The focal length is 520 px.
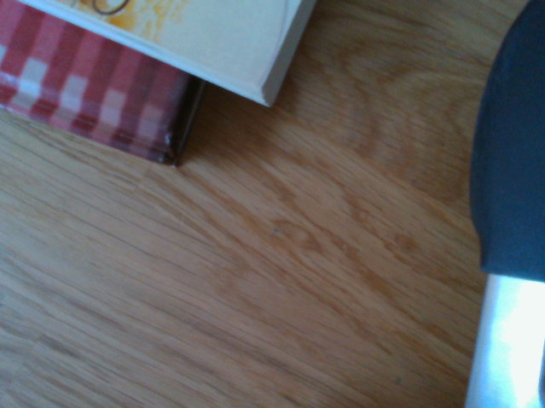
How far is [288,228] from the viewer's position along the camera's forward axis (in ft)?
0.56

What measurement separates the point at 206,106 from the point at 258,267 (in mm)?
57

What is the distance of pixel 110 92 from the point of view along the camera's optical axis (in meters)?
0.15

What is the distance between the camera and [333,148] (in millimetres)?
173

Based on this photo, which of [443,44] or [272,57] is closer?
[272,57]

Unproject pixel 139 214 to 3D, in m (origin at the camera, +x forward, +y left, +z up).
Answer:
(0.171, 0.044, -0.003)

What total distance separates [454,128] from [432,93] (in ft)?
0.04

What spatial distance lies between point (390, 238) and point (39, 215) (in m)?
0.12

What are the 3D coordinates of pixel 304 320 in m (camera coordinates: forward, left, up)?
(0.167, -0.010, -0.038)

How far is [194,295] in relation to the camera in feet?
0.55

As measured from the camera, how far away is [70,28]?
149 mm

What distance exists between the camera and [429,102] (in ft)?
0.57

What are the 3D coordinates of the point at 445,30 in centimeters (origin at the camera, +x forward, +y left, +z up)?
(17.8, -5.9, 6.0)

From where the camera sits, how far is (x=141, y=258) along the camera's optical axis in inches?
6.66

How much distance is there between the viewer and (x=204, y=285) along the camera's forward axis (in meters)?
0.17

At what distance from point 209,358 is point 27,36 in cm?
11.1

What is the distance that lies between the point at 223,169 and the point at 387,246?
60 mm

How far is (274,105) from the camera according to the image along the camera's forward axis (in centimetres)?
17.5

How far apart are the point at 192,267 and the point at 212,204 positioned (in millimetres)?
21
